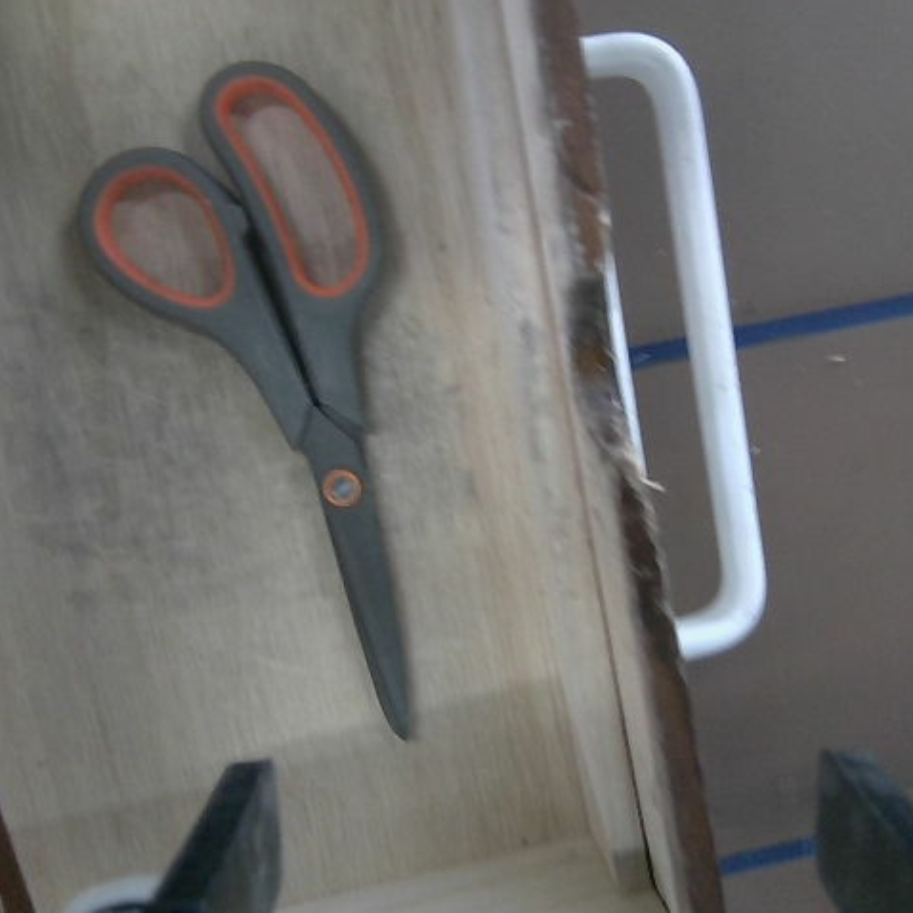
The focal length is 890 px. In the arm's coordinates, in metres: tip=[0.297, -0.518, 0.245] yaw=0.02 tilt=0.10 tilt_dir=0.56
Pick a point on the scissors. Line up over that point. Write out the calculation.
Scissors: at (274, 302)
Where the gripper would land: (488, 629)
Error right in the image: about -0.059 m
Error up in the image: about 0.097 m
Image right, in the arm's axes = (cos(yaw), sin(yaw)) = (cos(0.02), sin(0.02)) = (1.000, 0.020)
Image up, in the arm's axes = (-sin(yaw), cos(yaw)) = (-0.020, 1.000)
Move = error right * image right + error up * image up = -0.059 * (1.000, 0.020) + 0.097 * (-0.020, 1.000) = (-0.061, 0.096) m
New position = tip + move = (0.297, -0.518) + (-0.061, 0.096) = (0.236, -0.422) m
Length of the move = sqrt((-0.061)^2 + 0.096^2) = 0.114 m
Lined up already (within 0.02 m)? 0.114 >= 0.02, so no
